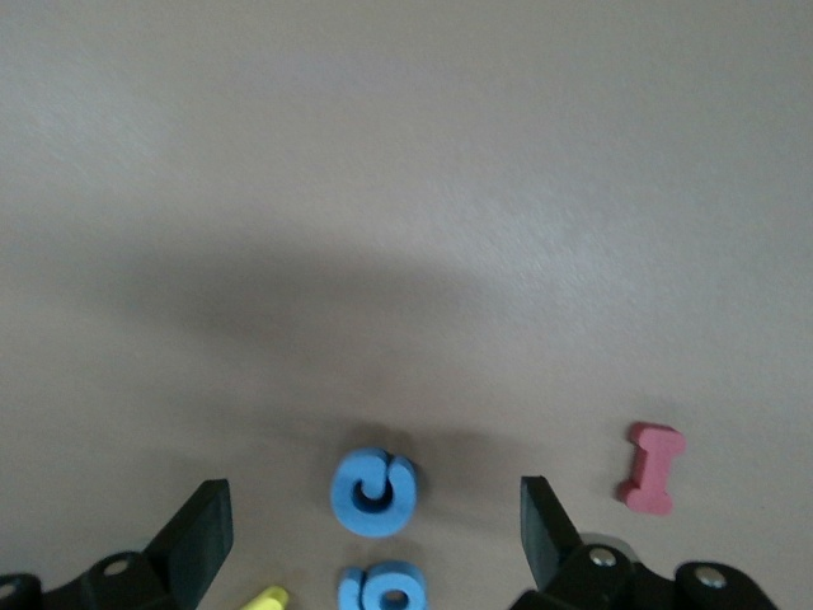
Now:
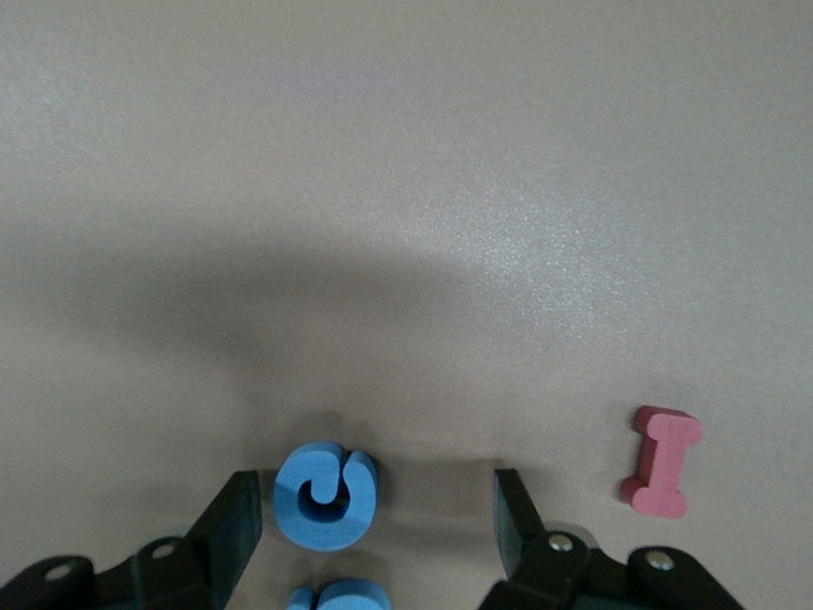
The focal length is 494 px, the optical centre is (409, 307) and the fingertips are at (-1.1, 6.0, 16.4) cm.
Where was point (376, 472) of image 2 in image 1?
[415, 474]
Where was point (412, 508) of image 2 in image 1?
[443, 503]
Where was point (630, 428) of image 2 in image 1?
[625, 440]
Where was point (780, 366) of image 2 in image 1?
[755, 388]
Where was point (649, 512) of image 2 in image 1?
[641, 510]
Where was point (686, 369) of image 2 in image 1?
[673, 389]
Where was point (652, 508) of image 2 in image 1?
[643, 507]
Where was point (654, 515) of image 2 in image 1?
[645, 512]
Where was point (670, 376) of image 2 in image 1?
[659, 396]
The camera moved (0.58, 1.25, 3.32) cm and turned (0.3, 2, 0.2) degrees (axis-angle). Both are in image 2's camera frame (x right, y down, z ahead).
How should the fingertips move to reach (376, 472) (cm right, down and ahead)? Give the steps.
Match in image 1: (415, 474)
Lens distortion: small
Corrected for the turn = (415, 474) rotated by (-0.3, -2, -0.2) degrees = (398, 477)
Parallax in x = 398 - 376 = 22 px
Pixels from centre = 398 - 409 = -11 px
Depth = (focal length * move right - pixels from centre * move ahead) / parallax = (494 * 0.58 - (-11) * 3.32) / 22 = (286.52 - (-36.52)) / 22 = 323.04 / 22 = 14.7 cm
Right of the camera = (x - centre x) * depth / focal length = (376 - 409) * 14.7 / 494 = -1.0 cm
Down from the camera = (y - centre y) * depth / focal length = (472 - 307) * 14.7 / 494 = 4.9 cm
Offset = (right, down, depth) - fingertips = (-1.0, 4.9, 14.7) - (-1.1, 6.0, 16.4) = (0.1, -1.1, -1.7) cm
Would closing now pinch that exact spot? maybe
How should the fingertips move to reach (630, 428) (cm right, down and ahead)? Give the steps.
Match in image 1: (625, 440)
Lens distortion: small
Corrected for the turn = (625, 440) rotated by (-0.3, -2, -0.2) degrees = (606, 440)
Parallax in x = 606 - 630 = -24 px
Pixels from centre = 606 - 409 = 197 px
Depth = (focal length * move right - pixels from centre * move ahead) / parallax = (494 * 0.58 - 197 * 3.32) / (-24) = (286.52 - 654.04) / (-24) = -367.52 / (-24) = 15.3 cm
Right of the camera = (x - centre x) * depth / focal length = (630 - 409) * 15.3 / 494 = 6.8 cm
Down from the camera = (y - centre y) * depth / focal length = (428 - 307) * 15.3 / 494 = 3.7 cm
Offset = (right, down, depth) - fingertips = (6.8, 3.7, 15.3) - (-1.1, 6.0, 16.4) = (7.9, -2.3, -1.1) cm
Would closing now pinch that exact spot? no
